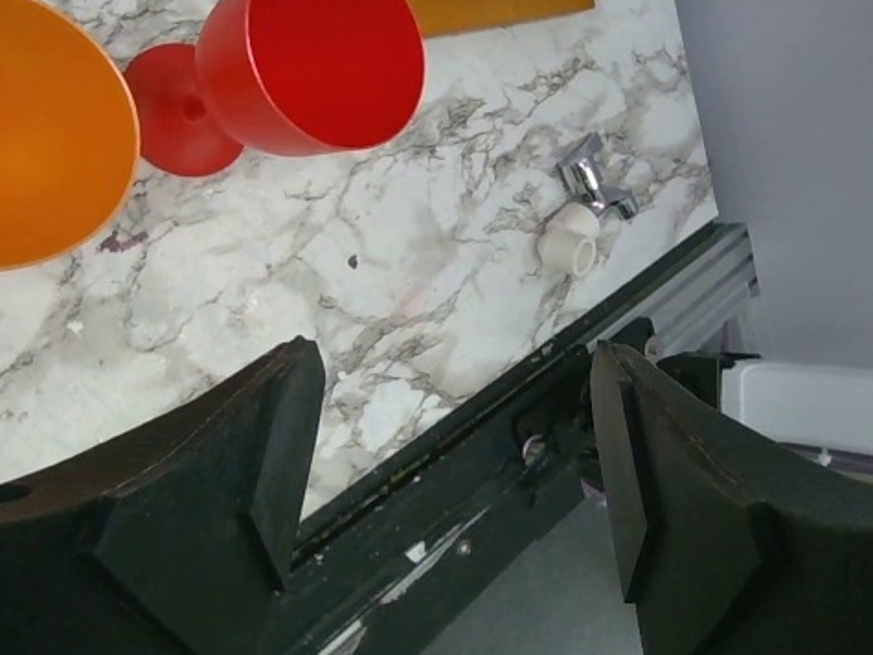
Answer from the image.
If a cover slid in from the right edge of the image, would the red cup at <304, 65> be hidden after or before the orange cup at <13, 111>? before
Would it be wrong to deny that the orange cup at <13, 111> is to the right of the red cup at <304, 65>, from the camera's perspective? no
